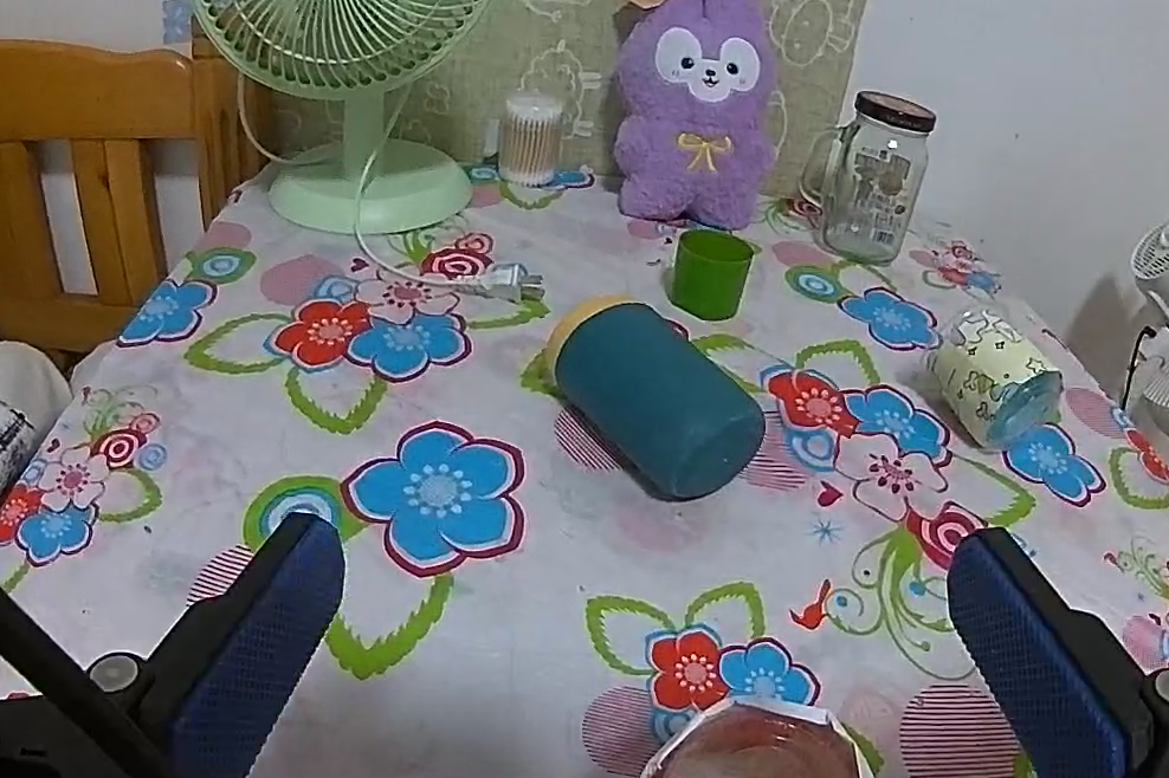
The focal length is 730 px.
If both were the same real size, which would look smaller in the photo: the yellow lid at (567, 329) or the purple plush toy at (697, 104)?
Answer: the purple plush toy
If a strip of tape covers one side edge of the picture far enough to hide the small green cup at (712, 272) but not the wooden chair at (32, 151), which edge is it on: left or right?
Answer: right
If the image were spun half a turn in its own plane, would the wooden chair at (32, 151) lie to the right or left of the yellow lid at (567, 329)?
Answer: right
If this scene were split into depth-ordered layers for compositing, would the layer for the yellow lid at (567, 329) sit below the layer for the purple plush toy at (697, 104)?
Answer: no
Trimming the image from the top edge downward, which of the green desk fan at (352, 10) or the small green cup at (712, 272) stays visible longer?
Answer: the small green cup
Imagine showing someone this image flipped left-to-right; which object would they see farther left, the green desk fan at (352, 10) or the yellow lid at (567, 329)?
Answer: the yellow lid
